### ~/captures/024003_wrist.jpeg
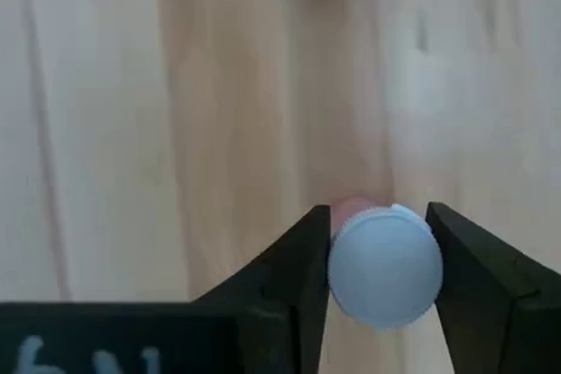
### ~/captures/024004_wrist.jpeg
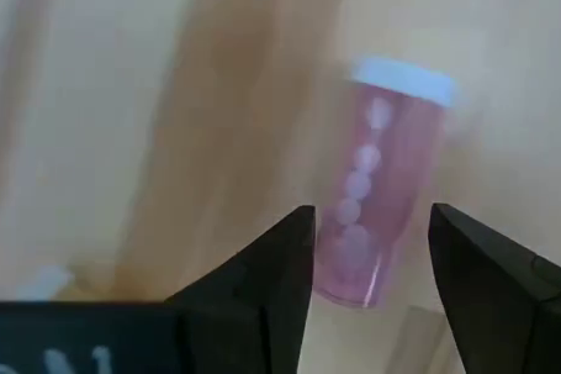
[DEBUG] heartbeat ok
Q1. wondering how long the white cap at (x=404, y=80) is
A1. 3.0 cm

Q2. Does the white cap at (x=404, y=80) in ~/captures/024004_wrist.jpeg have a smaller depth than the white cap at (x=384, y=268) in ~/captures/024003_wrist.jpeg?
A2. no

